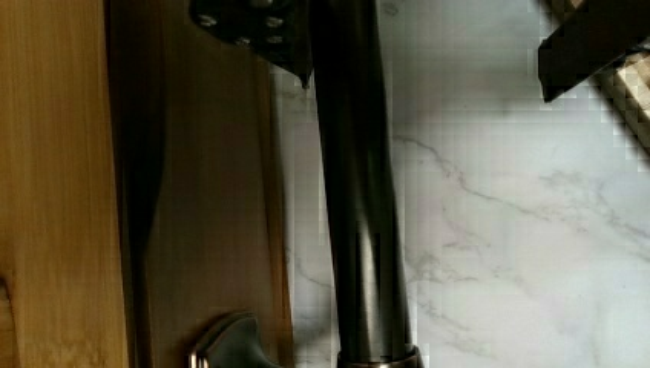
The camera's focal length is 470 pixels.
Is the spot at <181, 212> out past 20 centimeters from the camera? no
How far away from the viewer does the spot at <529, 319> sit? No need to be exact. The spot at <529, 319> sits about 21 centimeters away.
how far away is the spot at <615, 246> from the spot at <451, 331>
No need to be exact. My estimate is 8 centimeters.
How far away does the spot at <615, 246> sit from the point where this was shot? No need to be exact. Looks like 20 centimeters.
Report the depth value at the spot at <28, 155>. No need to be exact. 11 centimeters or so.
The spot at <166, 123> is how far from the camera? No need to be exact. Roughly 13 centimeters.
